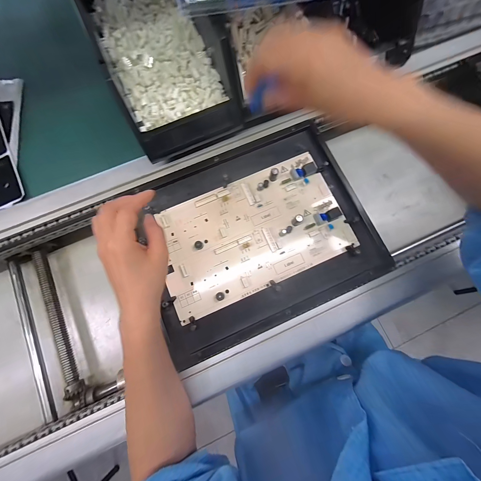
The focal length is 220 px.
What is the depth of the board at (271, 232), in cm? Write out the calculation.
Endpoints: (168, 345), (382, 242)
True size ≈ 36.6 cm
Size in the image = √((382 − 168)² + (345 − 242)²) = 237 px
Distance = focal length × true size ÷ size in the image = 220 × 36.6 ÷ 237 = 34.0 cm
